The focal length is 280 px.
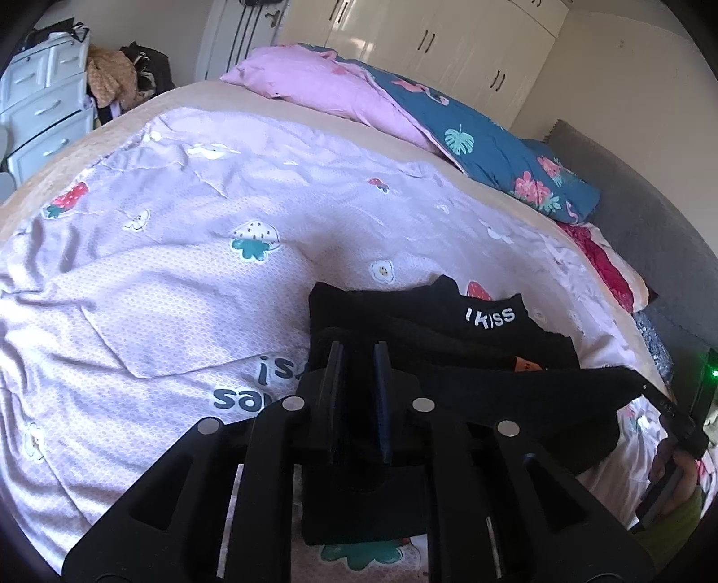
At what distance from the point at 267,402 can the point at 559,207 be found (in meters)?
1.32

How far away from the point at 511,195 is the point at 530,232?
403 mm

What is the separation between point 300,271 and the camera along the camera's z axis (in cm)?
26.5

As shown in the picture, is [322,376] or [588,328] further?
[588,328]

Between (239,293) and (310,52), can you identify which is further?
(310,52)

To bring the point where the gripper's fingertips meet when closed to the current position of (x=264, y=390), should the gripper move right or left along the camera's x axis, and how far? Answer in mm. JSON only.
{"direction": "left", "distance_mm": 68}

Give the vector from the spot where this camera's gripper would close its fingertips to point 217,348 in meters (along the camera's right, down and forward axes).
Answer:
(-0.107, 0.013, 0.056)

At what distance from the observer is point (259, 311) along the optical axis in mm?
223

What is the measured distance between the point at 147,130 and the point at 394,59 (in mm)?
2336

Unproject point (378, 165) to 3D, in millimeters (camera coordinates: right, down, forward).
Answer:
(40, -249, 537)

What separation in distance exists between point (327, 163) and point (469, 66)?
2.50 meters

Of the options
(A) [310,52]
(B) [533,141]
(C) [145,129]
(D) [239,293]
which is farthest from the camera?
(B) [533,141]

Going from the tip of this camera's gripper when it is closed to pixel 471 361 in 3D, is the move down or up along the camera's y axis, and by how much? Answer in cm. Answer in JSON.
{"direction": "down", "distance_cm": 4.0}

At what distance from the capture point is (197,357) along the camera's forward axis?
0.579 ft

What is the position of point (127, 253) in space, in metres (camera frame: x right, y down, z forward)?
(-0.219, -0.030, 0.193)

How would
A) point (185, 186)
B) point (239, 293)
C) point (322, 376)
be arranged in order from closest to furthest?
1. point (322, 376)
2. point (239, 293)
3. point (185, 186)

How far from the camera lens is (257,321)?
21.6cm

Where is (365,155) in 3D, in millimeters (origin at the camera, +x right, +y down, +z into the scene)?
(15, -271, 533)

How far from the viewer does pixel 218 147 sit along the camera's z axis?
0.37 m

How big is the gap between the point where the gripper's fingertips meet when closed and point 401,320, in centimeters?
12.9

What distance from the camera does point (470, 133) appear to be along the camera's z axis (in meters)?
0.84

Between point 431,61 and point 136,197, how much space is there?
261.8 centimetres

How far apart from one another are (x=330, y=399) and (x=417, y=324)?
0.20 metres

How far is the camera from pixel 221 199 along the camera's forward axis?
0.977 ft

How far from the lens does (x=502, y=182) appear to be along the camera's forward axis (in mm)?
907

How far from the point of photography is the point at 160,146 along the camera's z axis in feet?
1.08

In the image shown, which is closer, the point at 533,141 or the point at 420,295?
the point at 420,295
